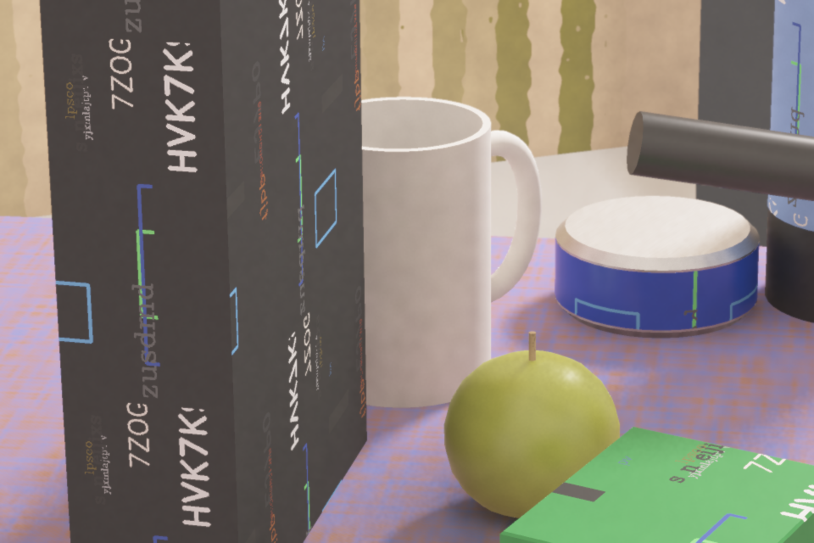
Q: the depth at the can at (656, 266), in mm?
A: 1146 millimetres
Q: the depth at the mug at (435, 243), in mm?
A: 1074 millimetres
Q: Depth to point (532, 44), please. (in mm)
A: 4078 millimetres
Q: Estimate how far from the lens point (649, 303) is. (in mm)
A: 1151 millimetres
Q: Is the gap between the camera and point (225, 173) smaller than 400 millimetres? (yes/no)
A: No
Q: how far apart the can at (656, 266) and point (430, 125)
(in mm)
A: 110 millimetres
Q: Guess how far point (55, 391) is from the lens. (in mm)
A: 1114 millimetres
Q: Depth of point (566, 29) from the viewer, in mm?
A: 4088 millimetres
